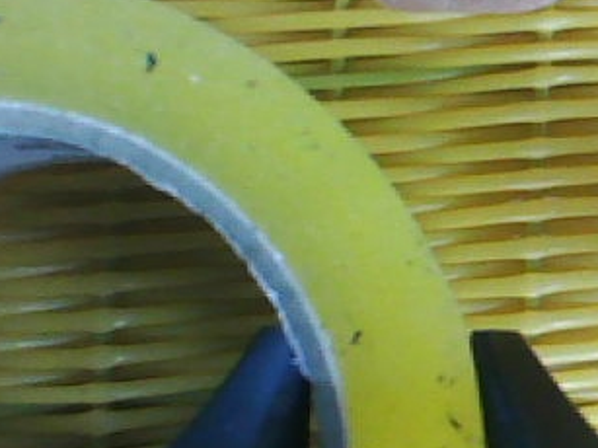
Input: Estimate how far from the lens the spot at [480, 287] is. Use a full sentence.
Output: In this image, the depth of the spot at [480, 287] is roughly 15.6 cm.
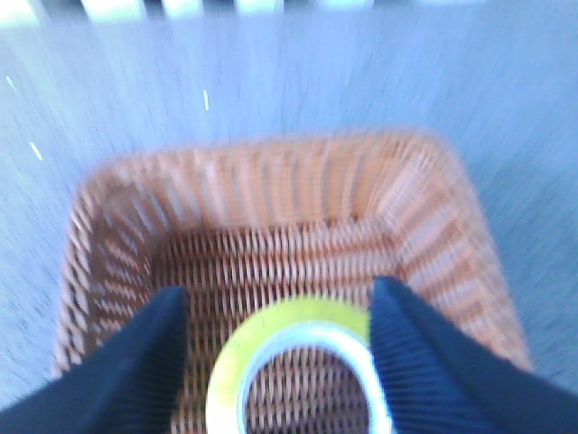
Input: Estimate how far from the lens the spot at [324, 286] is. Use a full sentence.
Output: In this image, the depth of the spot at [324, 286] is roughly 30.9 cm.
